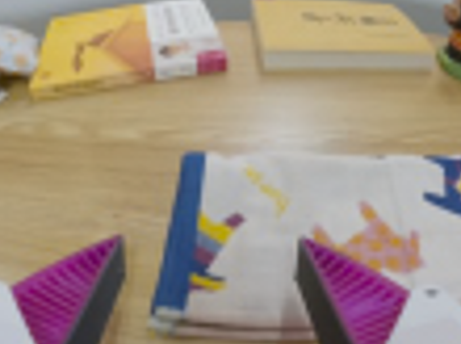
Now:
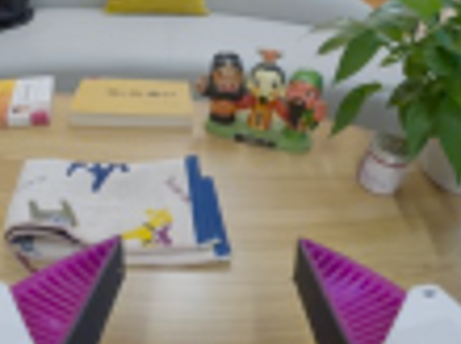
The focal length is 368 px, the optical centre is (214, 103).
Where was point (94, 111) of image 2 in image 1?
[302, 47]
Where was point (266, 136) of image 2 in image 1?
out of view
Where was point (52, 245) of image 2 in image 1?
hidden
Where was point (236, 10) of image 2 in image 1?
out of view
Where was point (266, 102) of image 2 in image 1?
out of view
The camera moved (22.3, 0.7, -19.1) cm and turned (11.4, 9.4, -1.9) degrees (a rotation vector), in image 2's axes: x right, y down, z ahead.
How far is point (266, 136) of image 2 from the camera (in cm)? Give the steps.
In image 1: out of view, so can't triangulate
Estimated depth ≈ 57.9 cm
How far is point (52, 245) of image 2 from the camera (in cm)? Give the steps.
In image 1: hidden, so can't triangulate
Estimated depth ≈ 34.2 cm
